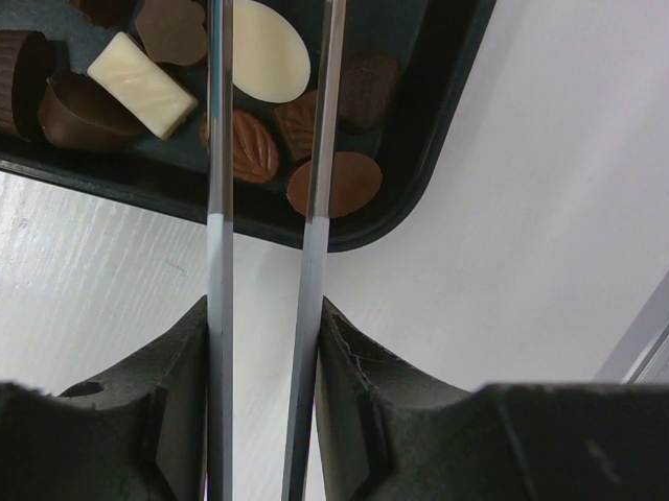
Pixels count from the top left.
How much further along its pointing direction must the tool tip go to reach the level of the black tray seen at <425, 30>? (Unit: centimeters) around 9.1 cm
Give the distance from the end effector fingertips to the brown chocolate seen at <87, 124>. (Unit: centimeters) around 8.2 cm
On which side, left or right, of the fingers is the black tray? right
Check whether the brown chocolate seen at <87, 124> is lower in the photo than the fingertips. no
